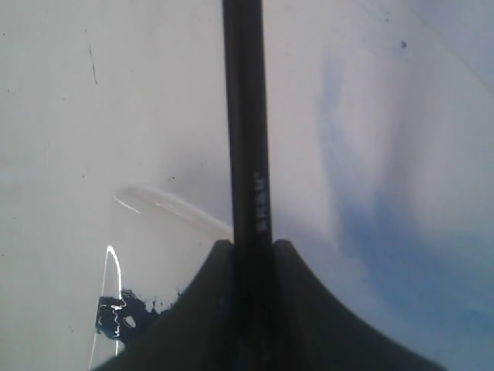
can u tell if the navy paint puddle near (x=124, y=318) is left or right of gripper
Answer: left
in gripper frame, up/down to the navy paint puddle near (x=124, y=318) (millimeters)? A rough figure will do. Digits only. Positive means up.
Answer: -102
Question for the scene: gripper goes 130 millimetres ahead in its facing direction — is the navy paint puddle near (x=124, y=318) still beyond it? Write 1 for yes and 0 for no.
Answer: 0
